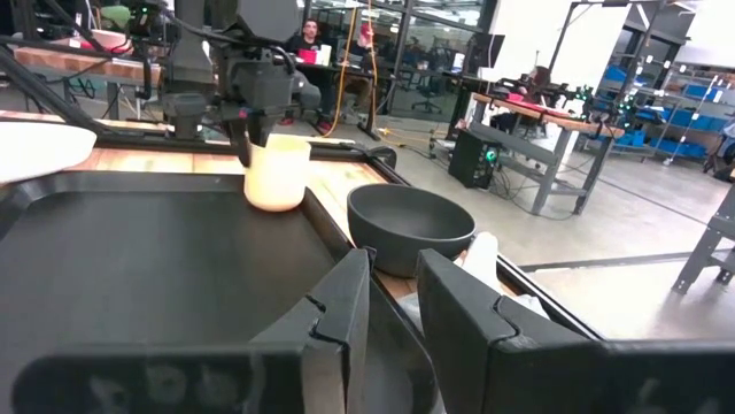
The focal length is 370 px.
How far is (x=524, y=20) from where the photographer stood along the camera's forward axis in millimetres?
4023

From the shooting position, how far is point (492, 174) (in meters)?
3.643

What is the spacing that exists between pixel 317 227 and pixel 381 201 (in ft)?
0.299

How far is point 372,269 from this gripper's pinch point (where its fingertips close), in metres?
0.313

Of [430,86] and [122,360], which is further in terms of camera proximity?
[430,86]

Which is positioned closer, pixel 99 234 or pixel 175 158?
pixel 99 234

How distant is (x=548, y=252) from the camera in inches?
105.55

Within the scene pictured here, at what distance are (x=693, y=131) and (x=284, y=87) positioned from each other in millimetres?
7332

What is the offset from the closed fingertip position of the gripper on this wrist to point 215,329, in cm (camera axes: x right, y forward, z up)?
(-13.5, 20.3, -8.5)

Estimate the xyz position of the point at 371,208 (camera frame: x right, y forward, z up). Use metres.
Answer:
(0.010, 0.485, -0.003)

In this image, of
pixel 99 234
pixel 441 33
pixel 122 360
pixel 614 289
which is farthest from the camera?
pixel 441 33

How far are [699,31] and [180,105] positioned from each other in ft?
24.054

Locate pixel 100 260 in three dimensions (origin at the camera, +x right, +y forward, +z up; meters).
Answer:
(-0.258, 0.363, -0.053)

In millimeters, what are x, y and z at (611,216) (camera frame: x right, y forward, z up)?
(2456, 3669, -103)

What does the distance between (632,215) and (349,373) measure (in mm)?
4622

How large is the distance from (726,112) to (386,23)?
16.424ft

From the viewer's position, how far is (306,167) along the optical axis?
1.740 feet

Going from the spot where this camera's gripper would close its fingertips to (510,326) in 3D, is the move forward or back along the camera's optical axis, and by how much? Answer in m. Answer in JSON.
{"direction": "back", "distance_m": 0.046}

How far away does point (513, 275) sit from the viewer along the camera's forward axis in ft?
1.527

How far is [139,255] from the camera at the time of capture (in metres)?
0.382

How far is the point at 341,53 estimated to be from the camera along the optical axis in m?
4.339

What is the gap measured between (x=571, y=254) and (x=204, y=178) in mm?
2808

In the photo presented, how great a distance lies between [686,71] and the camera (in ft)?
17.787

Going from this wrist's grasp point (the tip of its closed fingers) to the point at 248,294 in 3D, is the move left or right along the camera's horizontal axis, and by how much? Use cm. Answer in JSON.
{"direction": "left", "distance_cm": 12.1}

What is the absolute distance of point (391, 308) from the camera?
34.2 cm

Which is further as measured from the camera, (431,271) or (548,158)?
(548,158)

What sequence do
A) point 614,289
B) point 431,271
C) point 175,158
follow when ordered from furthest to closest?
point 614,289, point 175,158, point 431,271
